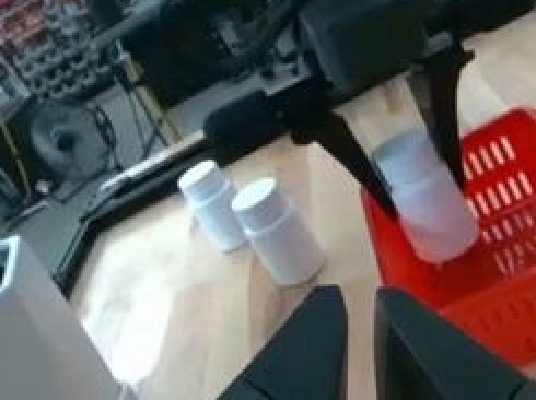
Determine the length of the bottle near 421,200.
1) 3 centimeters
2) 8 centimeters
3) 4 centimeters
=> 2
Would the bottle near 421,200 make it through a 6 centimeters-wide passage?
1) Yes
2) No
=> 1
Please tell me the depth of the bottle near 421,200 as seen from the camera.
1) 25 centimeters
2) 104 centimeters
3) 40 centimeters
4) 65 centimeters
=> 3
